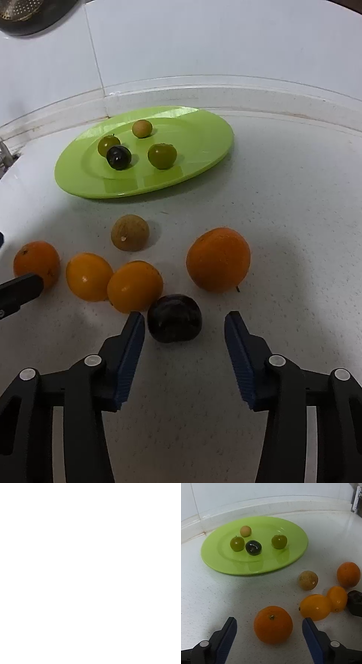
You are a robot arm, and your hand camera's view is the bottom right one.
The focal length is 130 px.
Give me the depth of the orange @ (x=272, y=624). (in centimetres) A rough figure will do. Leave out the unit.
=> 11
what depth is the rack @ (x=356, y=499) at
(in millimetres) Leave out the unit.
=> 464
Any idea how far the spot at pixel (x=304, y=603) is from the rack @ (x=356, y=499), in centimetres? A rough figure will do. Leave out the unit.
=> 68
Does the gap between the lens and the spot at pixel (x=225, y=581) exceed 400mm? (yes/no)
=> no
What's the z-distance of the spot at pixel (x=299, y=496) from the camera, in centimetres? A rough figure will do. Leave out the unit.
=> 40
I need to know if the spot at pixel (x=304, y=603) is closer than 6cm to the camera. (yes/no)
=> no
